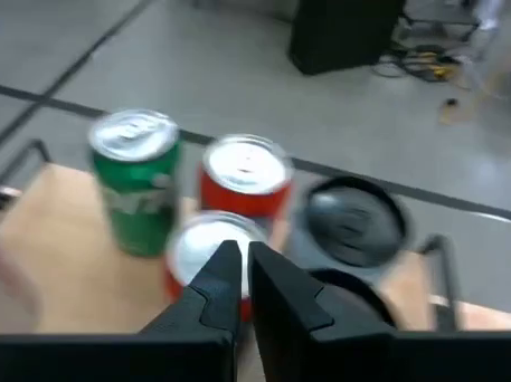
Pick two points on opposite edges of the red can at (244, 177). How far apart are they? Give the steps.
Actual size ≈ 6.0 cm
Edge pixels: (202, 161), (288, 194)
Size in the image = √((288 − 202)² + (194 − 161)²) = 92 px
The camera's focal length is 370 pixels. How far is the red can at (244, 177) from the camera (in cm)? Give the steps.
Depth = focal length × actual size ÷ size in the image = 370 × 6.0 ÷ 92 = 24.1 cm
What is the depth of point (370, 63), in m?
2.380
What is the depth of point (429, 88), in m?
2.261
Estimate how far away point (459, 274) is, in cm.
145.7
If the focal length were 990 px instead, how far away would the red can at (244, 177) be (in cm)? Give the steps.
Depth = focal length × actual size ÷ size in the image = 990 × 6.0 ÷ 92 = 64.6 cm
